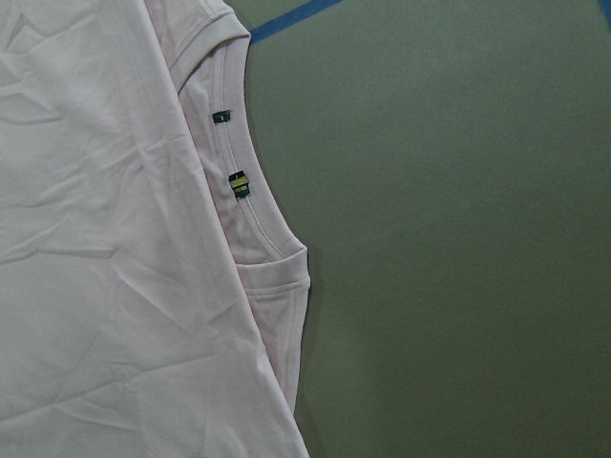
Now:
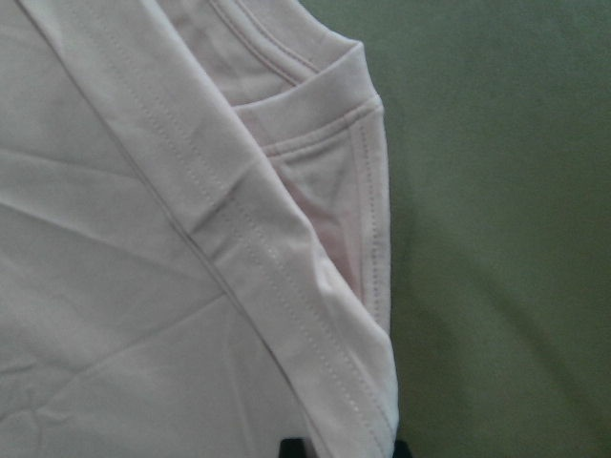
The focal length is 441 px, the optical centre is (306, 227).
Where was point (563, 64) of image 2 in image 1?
[415, 285]
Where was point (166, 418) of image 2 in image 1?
[176, 407]
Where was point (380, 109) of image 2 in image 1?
[306, 286]
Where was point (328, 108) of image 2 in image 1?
[282, 278]
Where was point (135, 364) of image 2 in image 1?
[168, 377]
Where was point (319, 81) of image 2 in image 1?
[280, 264]
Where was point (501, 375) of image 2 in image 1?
[338, 443]
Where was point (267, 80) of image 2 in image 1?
[258, 254]
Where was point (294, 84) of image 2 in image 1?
[270, 260]
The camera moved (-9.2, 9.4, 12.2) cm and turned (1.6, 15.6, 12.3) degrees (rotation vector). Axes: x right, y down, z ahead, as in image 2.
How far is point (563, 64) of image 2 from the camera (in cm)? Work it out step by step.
Same point in image 1: (415, 285)
Lens distortion: small
With the camera's turn undone = (415, 285) rotated by (-1.6, -15.6, -12.3) degrees = (305, 284)
Shift in x = 305 - 563 = -258 px
Pixels from centre = 305 - 306 = -1 px
Depth = (focal length * move right - pixels from centre * move ahead) / shift = (441 * (-9.2) - (-1) * 12.2) / (-258) = (-4057.2 - (-12.2)) / (-258) = -4045 / (-258) = 15.7 cm
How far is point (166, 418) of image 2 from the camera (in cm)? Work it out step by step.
Same point in image 1: (176, 407)
Lens distortion: small
With the camera's turn undone = (176, 407) rotated by (-1.6, -15.6, -12.3) degrees = (80, 484)
Shift in x = 80 - 166 = -86 px
Pixels from centre = 80 - 306 = -226 px
Depth = (focal length * move right - pixels from centre * move ahead) / shift = (441 * (-9.2) - (-226) * 12.2) / (-86) = (-4057.2 - (-2757.2)) / (-86) = -1300 / (-86) = 15.1 cm
